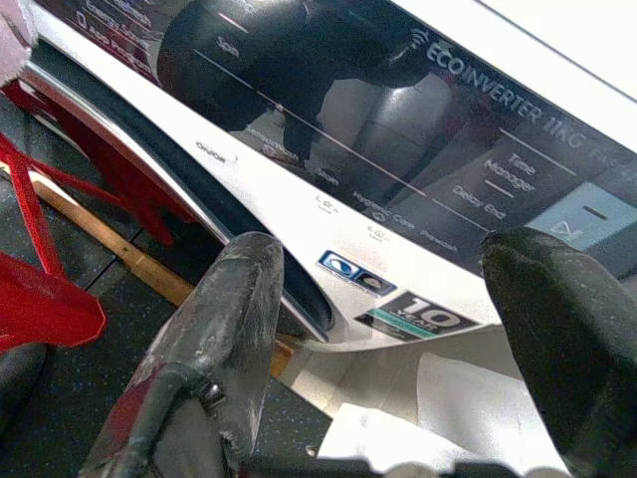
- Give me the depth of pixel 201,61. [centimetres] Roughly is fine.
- 16 centimetres.
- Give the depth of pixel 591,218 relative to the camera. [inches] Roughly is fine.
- 6 inches.
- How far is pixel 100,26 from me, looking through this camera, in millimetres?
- 170 millimetres.
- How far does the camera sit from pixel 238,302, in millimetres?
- 64 millimetres.
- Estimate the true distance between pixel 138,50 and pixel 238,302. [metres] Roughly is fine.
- 0.16 metres.
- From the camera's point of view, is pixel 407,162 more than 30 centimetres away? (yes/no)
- No.
